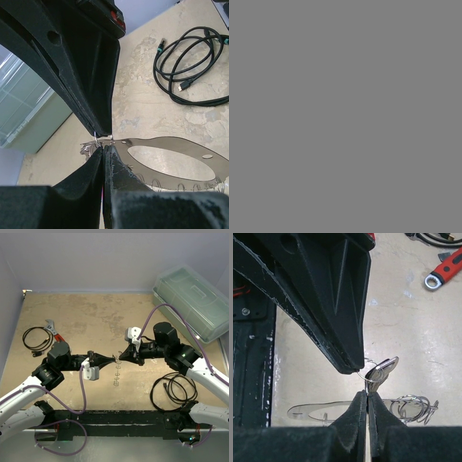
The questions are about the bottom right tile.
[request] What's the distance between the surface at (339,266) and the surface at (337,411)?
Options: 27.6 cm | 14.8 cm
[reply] 27.6 cm
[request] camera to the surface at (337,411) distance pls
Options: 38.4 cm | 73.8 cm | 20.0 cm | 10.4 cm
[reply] 38.4 cm
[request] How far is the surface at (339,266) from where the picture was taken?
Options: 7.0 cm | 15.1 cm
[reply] 15.1 cm
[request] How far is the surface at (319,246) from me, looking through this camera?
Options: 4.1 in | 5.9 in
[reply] 5.9 in
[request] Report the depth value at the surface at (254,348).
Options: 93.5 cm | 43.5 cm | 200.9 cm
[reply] 43.5 cm
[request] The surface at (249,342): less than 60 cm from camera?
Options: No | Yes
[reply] Yes
